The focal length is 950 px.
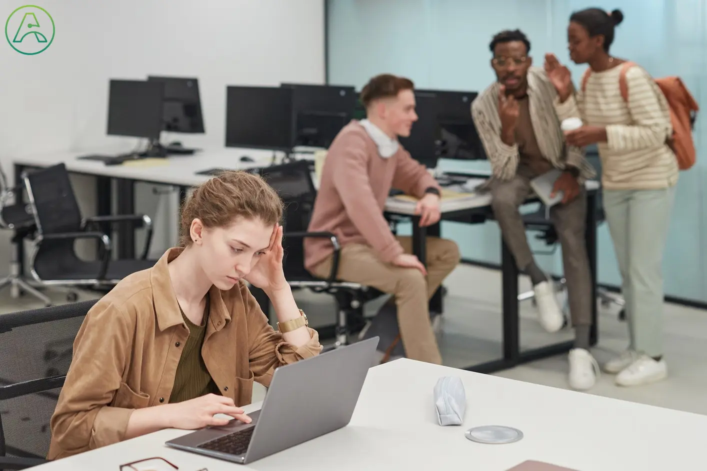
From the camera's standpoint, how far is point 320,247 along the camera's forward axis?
4074 mm

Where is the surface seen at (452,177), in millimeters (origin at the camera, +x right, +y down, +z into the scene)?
(528, -308, 5098)

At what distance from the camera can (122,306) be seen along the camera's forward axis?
6.04ft

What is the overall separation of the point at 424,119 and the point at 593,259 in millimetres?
1141

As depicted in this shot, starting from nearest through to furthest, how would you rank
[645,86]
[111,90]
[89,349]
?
[89,349], [645,86], [111,90]

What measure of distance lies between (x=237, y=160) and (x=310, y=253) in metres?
2.03

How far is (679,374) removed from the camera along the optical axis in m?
4.35

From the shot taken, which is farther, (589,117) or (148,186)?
(148,186)

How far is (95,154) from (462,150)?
2.65 metres

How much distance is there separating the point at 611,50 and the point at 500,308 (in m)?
1.71

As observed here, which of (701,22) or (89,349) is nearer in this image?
(89,349)

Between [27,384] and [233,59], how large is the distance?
5.60 m

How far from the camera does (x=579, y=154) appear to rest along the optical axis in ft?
14.3

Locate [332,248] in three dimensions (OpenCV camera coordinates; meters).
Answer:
(-0.09, 0.06, 4.05)

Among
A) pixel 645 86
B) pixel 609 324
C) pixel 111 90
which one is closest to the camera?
pixel 645 86

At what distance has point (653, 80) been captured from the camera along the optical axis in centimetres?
408

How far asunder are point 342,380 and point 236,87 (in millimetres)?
4325

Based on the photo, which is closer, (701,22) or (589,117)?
(589,117)

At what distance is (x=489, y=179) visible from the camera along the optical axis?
4465 mm

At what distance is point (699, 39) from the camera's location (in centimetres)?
533

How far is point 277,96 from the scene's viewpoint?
5.64 metres

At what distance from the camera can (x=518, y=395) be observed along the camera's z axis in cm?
199

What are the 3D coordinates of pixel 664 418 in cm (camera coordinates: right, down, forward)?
(59, 35, 182)
